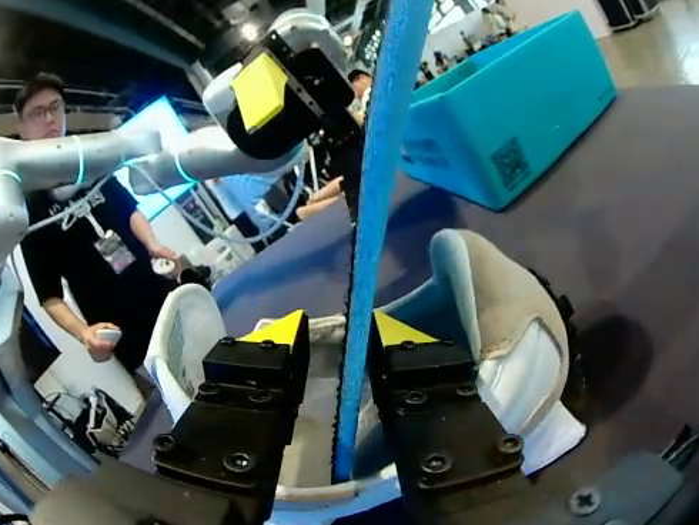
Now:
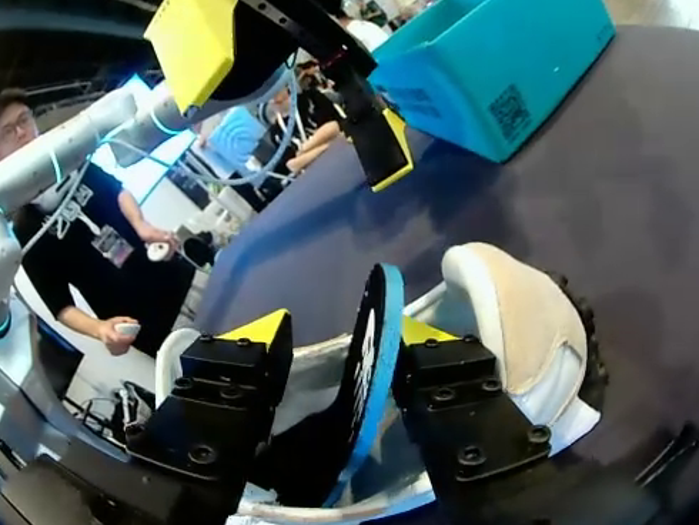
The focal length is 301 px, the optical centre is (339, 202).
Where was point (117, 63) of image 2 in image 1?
[146, 83]
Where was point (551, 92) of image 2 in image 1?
[550, 147]
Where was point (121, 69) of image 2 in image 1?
[149, 89]
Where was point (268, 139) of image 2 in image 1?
[281, 185]
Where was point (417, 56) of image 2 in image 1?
[430, 107]
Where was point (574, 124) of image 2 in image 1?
[569, 176]
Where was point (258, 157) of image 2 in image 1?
[269, 202]
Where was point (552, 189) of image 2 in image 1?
[544, 231]
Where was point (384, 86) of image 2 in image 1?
[399, 137]
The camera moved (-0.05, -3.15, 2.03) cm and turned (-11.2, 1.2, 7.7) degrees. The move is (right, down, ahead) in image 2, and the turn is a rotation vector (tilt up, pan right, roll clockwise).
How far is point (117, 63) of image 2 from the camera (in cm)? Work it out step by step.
In image 1: (146, 83)
Lens distortion: too large to triangulate
Depth ~ 471.2 cm
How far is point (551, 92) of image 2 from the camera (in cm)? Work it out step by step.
In image 1: (550, 147)
Lens distortion: too large to triangulate
Depth ~ 25.0 cm
